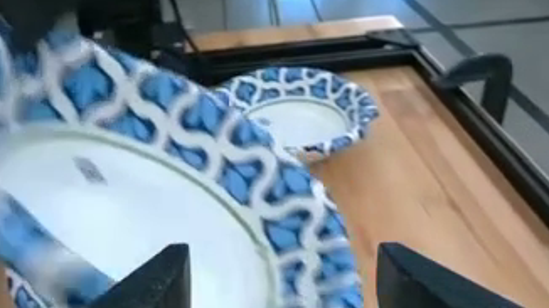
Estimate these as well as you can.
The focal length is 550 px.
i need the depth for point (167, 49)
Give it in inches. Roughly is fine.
28 inches

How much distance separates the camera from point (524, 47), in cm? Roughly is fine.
272 centimeters

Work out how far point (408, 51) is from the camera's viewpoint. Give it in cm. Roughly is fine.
75 centimeters

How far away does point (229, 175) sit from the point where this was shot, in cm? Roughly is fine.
26 centimeters

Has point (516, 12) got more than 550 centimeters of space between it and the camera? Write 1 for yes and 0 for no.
0

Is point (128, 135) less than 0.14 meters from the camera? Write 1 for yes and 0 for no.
0

